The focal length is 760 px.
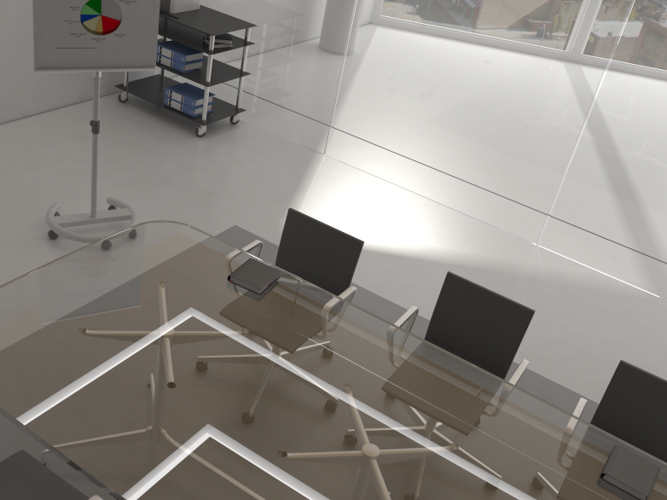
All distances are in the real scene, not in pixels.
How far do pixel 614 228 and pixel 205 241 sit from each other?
3149mm

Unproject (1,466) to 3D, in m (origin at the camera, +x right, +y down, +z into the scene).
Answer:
(-1.12, 0.73, 2.51)

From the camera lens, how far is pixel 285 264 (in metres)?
3.76

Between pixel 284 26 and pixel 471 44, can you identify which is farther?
pixel 284 26

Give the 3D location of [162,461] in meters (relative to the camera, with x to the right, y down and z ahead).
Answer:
(-0.52, 0.65, 2.29)

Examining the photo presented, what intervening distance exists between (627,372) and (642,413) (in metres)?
0.18

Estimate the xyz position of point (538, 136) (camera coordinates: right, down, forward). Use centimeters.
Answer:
(143, -79, 534)

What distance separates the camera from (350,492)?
2.33m

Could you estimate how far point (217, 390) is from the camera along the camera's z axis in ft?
8.56

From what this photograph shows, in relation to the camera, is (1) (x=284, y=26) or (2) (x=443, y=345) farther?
(1) (x=284, y=26)

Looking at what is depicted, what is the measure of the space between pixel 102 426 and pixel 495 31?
3973 mm

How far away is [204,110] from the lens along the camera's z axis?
6024 mm

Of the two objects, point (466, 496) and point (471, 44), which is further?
point (471, 44)

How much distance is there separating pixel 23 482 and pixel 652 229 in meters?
4.27

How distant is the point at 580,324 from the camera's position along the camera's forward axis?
4810 millimetres

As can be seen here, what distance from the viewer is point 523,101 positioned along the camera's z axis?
531 cm

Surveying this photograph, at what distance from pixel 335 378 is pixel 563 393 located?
1884 millimetres

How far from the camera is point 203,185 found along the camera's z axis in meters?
5.44

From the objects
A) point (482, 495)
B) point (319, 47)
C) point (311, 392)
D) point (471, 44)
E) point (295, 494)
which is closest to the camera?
point (295, 494)

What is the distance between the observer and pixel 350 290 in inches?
136

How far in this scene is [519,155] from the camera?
17.9 ft

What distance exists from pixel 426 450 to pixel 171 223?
164cm

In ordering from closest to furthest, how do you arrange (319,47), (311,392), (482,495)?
(482,495)
(311,392)
(319,47)
